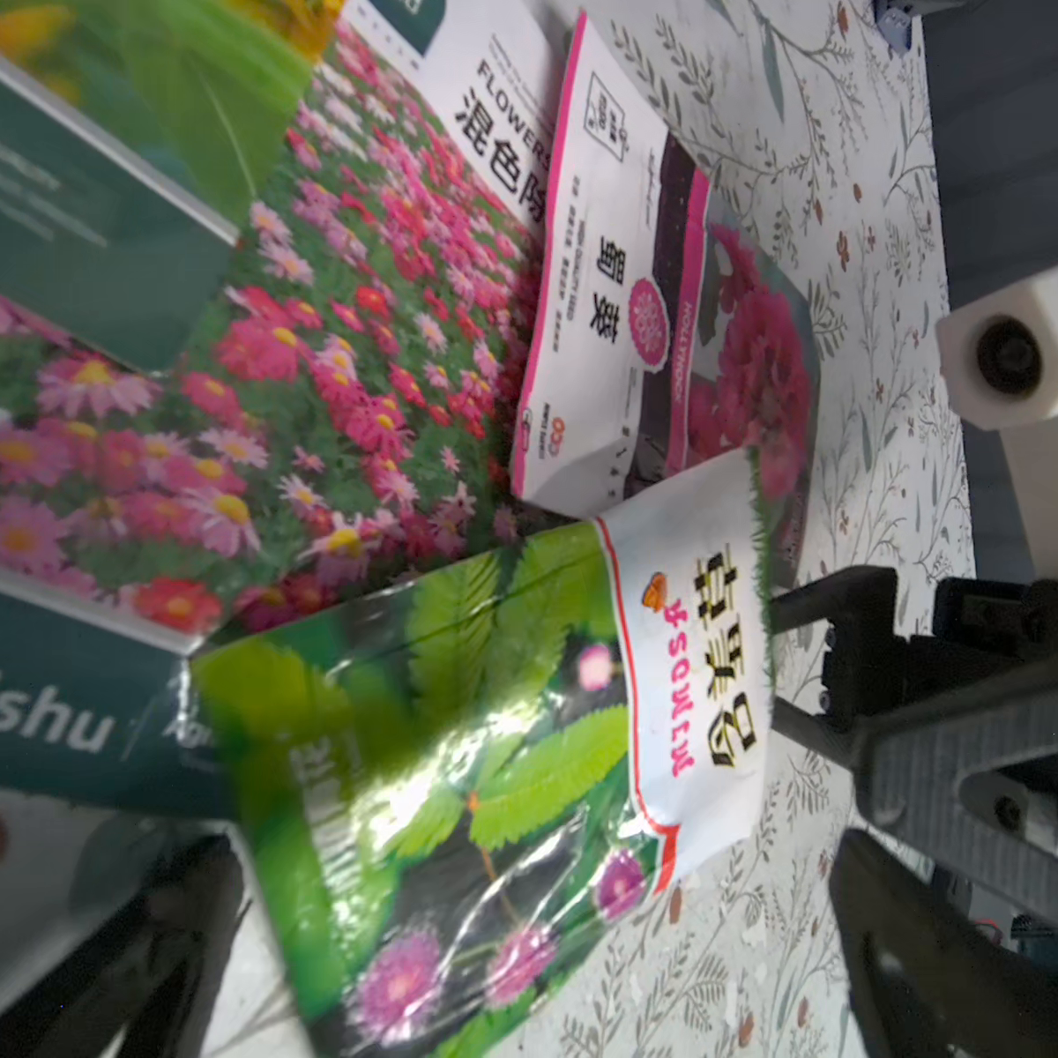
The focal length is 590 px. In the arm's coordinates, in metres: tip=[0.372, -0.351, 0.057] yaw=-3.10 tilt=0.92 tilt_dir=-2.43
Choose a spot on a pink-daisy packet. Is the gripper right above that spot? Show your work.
Pink-daisy packet: pixel (244, 386)
Going straight down, the gripper lands at: (440, 823)
Offset right in the image ≈ -0.032 m
Offset up in the image ≈ 0.073 m
Image right, in the arm's axes = (cos(yaw), sin(yaw)) = (cos(-3.10), sin(-3.10)) = (-0.999, -0.042)
Image up, in the arm's axes = (-sin(yaw), cos(yaw)) = (0.042, -0.999)
Move = offset right × image right + offset up × image up = -0.032 × (-0.999, -0.042) + 0.073 × (0.042, -0.999) = (0.035, -0.072) m
Target = tip + move = (0.372, -0.351) + (0.035, -0.072) = (0.407, -0.423) m
Distance to move = √(0.035² + (-0.072)²) = 0.080 m
Lined up (within 0.02 m)? 0.080 ≥ 0.02, so no
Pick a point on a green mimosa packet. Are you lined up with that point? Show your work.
Green mimosa packet: pixel (484, 778)
Going straight down, the gripper lands at: (440, 823)
Offset right in the image ≈ 0.009 m
Offset up in the image ≈ 0.007 m
Image right, in the arm's axes = (cos(yaw), sin(yaw)) = (cos(-3.10), sin(-3.10)) = (-0.999, -0.042)
Image up, in the arm's axes = (-sin(yaw), cos(yaw)) = (0.042, -0.999)
Move = offset right × image right + offset up × image up = 0.009 × (-0.999, -0.042) + 0.007 × (0.042, -0.999) = (-0.009, -0.007) m
Target = tip + move = (0.372, -0.351) + (-0.009, -0.007) = (0.363, -0.358) m
Distance to move = √((-0.009)² + (-0.007)²) = 0.011 m
Lined up (within 0.02 m)? 0.011 < 0.02, so yes
